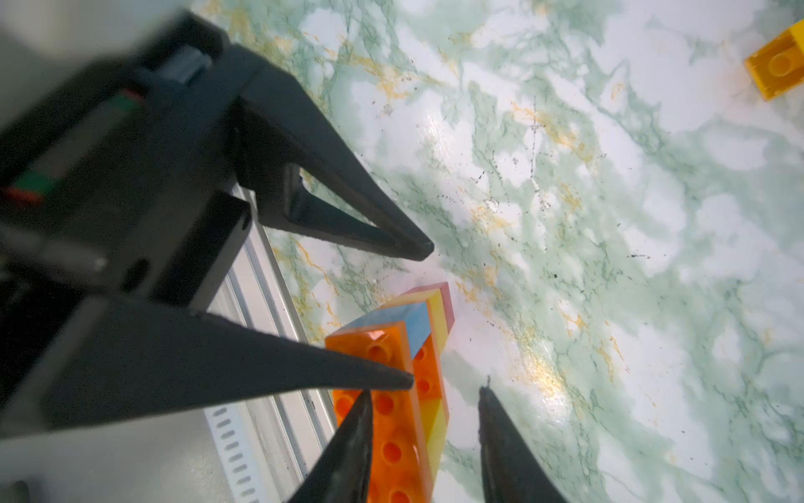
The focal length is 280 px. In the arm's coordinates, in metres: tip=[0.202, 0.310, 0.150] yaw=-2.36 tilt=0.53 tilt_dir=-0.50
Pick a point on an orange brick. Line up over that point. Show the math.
Orange brick: at (396, 435)
Going straight down, the gripper lands at: (450, 323)
Gap right in the image ≈ -0.013 m
Gap up in the image ≈ -0.012 m
Image right, in the arm's axes = (cos(yaw), sin(yaw)) = (cos(-2.36), sin(-2.36)) = (-0.710, -0.704)
Image up, in the arm's axes = (-sin(yaw), cos(yaw)) = (0.704, -0.710)
Move = gap right * image right + gap up * image up = -0.013 * (-0.710, -0.704) + (-0.012) * (0.704, -0.710) = (0.001, 0.018) m
Goal = tip + move = (0.202, 0.310) + (0.001, 0.018) = (0.203, 0.328) m
Length of the move = sqrt(0.001^2 + 0.018^2) = 0.018 m
Already lined up (within 0.02 m)? 0.018 < 0.02, so yes
